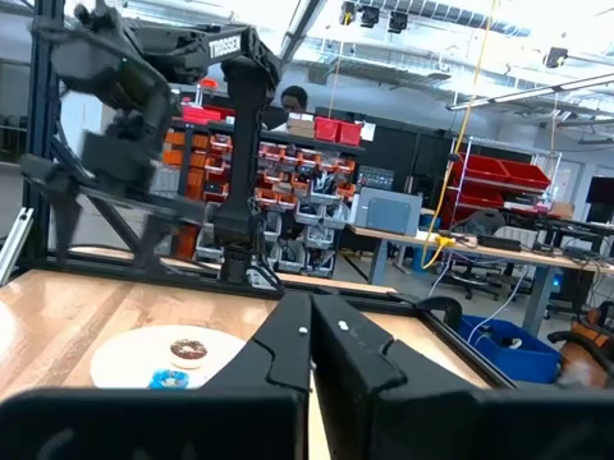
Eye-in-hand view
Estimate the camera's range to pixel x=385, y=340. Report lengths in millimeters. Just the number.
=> 73
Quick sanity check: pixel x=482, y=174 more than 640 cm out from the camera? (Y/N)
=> N.
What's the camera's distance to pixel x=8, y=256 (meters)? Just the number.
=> 0.613
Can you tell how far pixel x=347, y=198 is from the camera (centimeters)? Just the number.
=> 241.6
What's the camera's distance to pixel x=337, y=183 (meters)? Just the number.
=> 2.431
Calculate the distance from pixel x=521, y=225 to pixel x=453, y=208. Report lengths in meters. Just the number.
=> 0.668
